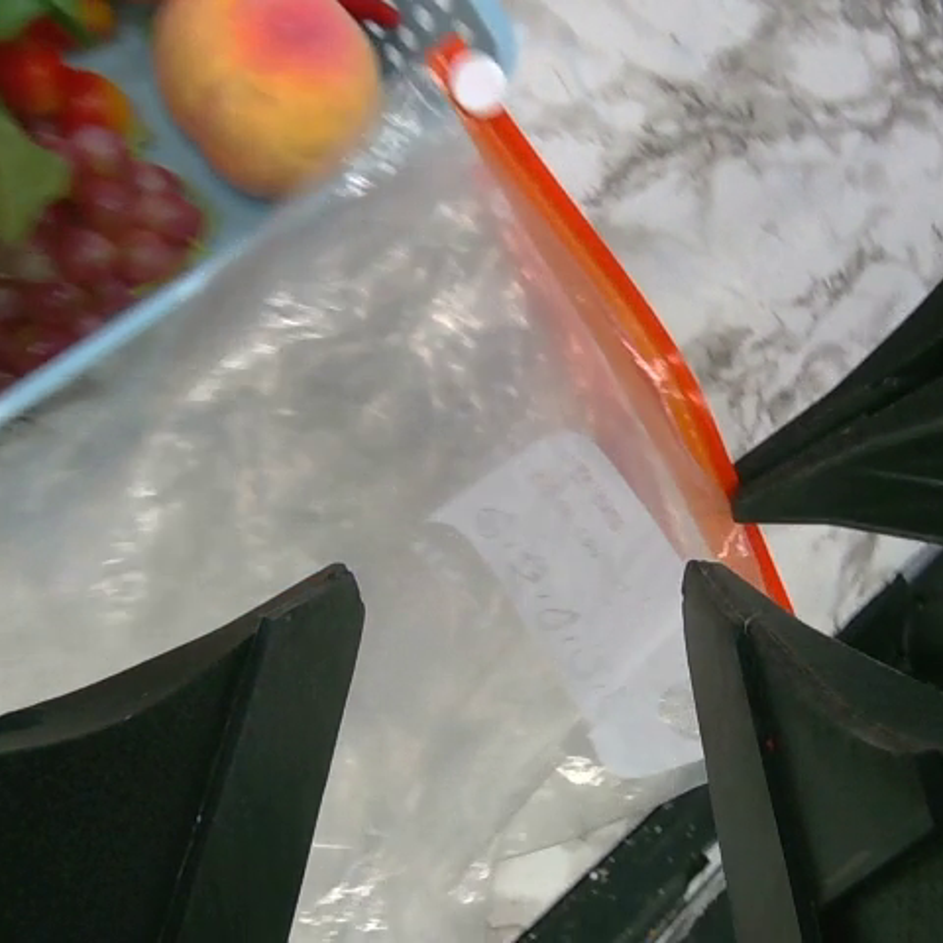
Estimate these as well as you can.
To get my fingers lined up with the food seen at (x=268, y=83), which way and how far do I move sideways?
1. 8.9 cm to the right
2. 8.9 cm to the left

2. 8.9 cm to the left

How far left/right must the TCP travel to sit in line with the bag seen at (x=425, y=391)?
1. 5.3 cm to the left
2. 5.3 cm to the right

1. 5.3 cm to the left

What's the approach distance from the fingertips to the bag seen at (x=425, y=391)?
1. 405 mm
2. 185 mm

2. 185 mm

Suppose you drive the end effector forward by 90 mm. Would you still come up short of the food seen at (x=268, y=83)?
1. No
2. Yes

2. Yes

